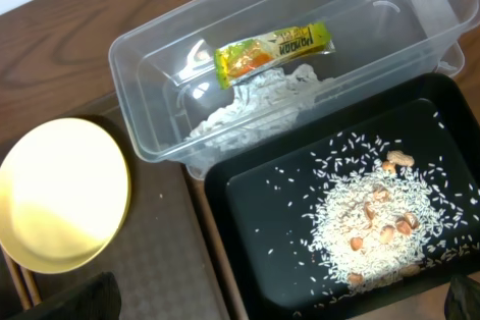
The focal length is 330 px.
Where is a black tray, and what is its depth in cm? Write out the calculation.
Location: (418, 113)
Endpoints: (332, 114), (400, 298)
Span in pixels = √((400 - 332)² + (298 - 114)²) = 196 px
Real span ≈ 20.0 cm
Depth = focal length · real span / span in pixels = 330 · 20.0 / 196 = 33.7 cm
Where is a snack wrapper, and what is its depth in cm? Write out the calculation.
Location: (248, 56)
Endpoints: (216, 70), (327, 31)
Span in pixels = √((327 - 216)² + (70 - 31)²) = 118 px
Real span ≈ 13.3 cm
Depth = focal length · real span / span in pixels = 330 · 13.3 / 118 = 37.2 cm
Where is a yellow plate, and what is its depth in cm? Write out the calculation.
Location: (60, 199)
Endpoints: (6, 250), (114, 141)
Span in pixels = √((114 - 6)² + (250 - 141)²) = 153 px
Real span ≈ 18.6 cm
Depth = focal length · real span / span in pixels = 330 · 18.6 / 153 = 40.1 cm
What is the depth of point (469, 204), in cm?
33.4
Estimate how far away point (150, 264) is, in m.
0.38
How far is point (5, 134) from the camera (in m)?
0.44
